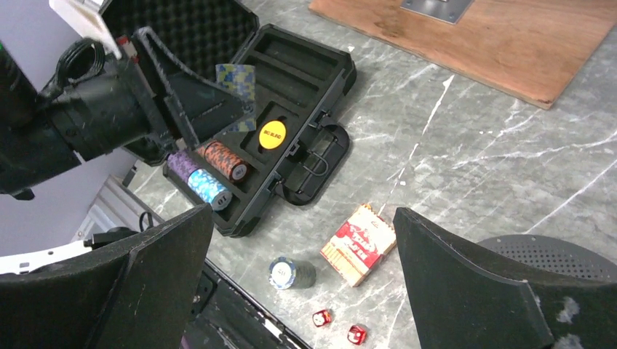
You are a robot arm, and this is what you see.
How much reach is still needed along the approach axis to get level with the yellow disc at (273, 132), in cm? Answer in JSON.
Answer:
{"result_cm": 29.3}
Figure out whether the yellow disc at (273, 132) lies left or right of the hand. Answer in JSON.
Answer:
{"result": "left"}
